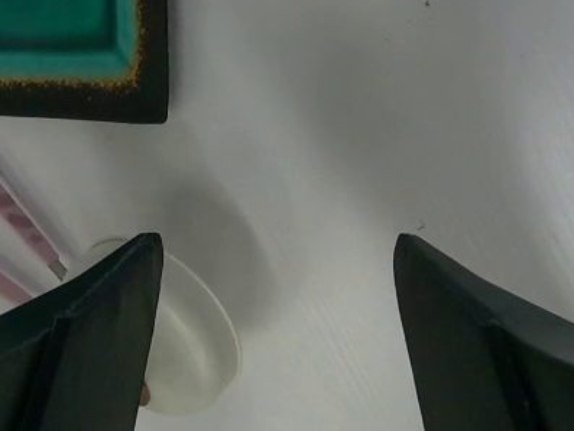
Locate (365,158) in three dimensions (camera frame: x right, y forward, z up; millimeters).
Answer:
(44, 320, 33)

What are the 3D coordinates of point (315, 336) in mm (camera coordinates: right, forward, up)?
(18, 356, -74)

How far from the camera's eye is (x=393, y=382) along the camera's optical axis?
1.142ft

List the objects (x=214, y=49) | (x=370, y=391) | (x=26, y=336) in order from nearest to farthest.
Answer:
(x=26, y=336) < (x=214, y=49) < (x=370, y=391)

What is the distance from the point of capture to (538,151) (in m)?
0.293

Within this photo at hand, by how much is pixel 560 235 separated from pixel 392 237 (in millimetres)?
88

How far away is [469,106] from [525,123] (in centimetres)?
3.0

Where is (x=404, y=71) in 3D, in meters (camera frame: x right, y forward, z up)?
(0.063, 0.302, 0.078)

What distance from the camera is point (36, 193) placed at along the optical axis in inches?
15.55

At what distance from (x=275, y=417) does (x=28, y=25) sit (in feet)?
0.987

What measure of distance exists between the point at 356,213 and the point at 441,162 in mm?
56

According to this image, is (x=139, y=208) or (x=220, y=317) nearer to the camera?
(x=220, y=317)

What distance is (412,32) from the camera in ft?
0.972

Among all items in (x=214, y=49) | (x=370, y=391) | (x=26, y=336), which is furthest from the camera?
(x=370, y=391)

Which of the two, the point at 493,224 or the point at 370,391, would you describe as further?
the point at 370,391

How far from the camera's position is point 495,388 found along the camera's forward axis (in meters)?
0.083

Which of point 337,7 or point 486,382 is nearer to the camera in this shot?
point 486,382

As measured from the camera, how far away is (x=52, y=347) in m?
0.082

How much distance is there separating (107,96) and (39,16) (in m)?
0.073

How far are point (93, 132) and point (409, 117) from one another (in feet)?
0.671

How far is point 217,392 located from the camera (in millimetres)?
300

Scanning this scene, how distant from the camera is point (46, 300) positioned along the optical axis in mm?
101

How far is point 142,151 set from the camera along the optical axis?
0.362m
